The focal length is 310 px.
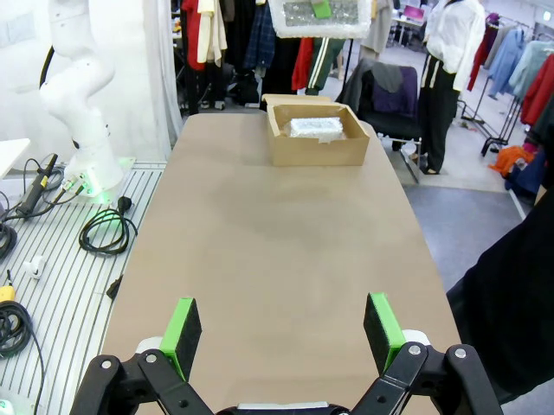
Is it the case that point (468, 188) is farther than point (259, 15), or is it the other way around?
point (468, 188)

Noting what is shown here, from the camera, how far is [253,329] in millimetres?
467

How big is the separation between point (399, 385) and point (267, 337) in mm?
409

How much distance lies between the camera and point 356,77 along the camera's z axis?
221.7cm

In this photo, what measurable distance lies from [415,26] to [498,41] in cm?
196.7

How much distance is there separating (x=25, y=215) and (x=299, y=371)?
0.890 meters

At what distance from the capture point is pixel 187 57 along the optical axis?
176.4cm

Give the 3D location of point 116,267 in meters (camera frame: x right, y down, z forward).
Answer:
(-0.387, 0.126, 0.683)

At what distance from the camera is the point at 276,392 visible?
39.5cm

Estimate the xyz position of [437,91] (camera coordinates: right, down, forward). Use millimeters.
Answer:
(1197, -929, 2032)

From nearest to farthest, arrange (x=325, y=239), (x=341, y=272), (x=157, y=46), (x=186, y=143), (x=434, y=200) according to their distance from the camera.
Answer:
(x=341, y=272)
(x=325, y=239)
(x=186, y=143)
(x=157, y=46)
(x=434, y=200)

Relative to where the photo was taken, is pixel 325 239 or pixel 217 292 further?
pixel 325 239

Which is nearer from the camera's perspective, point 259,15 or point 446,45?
point 259,15

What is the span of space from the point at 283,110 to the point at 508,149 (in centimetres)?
267.2

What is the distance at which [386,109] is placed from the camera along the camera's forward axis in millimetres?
2327

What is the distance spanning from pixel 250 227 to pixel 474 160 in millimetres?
2916

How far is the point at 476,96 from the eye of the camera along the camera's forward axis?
3908 mm

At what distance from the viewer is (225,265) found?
55.3 cm

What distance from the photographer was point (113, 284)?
0.633 m

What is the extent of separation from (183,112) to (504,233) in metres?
3.048

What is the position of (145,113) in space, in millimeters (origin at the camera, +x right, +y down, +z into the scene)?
(-700, -538, 1516)

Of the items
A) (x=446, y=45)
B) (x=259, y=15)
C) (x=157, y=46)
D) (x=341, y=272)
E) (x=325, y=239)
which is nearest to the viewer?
(x=341, y=272)

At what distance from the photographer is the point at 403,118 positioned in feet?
7.375
